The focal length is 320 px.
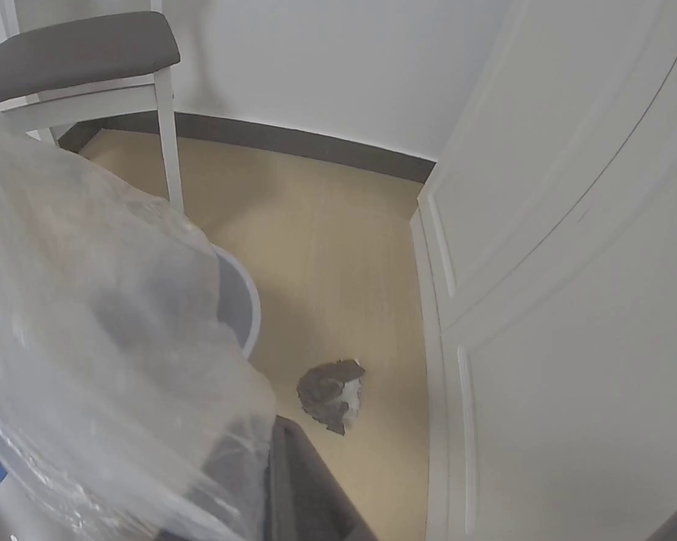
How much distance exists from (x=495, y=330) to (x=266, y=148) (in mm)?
830

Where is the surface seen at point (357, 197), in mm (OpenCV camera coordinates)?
(61, -215, 941)

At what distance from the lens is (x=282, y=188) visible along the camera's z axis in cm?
87.7

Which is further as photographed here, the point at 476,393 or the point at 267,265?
the point at 267,265

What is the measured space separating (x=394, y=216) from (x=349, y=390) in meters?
0.570

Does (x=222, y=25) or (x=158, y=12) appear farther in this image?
(x=222, y=25)

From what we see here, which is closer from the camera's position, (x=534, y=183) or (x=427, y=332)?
(x=534, y=183)

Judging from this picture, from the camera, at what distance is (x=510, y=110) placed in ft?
1.631

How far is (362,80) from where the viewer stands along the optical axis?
791mm

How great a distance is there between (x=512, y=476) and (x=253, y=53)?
3.326 feet

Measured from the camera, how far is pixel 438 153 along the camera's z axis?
0.977 meters

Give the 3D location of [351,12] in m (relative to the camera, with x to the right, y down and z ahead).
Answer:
(0.064, -0.625, 0.645)

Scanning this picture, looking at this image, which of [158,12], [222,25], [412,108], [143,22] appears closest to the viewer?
[143,22]

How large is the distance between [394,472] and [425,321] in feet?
1.078

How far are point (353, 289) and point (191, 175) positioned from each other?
55.7 cm

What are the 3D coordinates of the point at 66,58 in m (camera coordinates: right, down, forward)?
(-0.372, -0.313, 0.283)

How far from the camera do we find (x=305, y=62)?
2.445 ft

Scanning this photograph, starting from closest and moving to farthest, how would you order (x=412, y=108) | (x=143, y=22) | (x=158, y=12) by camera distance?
(x=143, y=22) < (x=158, y=12) < (x=412, y=108)

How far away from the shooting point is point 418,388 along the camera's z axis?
0.641 m

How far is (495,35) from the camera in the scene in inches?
26.60

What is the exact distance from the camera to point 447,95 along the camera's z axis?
0.820m

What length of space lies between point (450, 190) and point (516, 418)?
0.475 meters

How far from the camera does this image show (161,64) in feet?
1.077
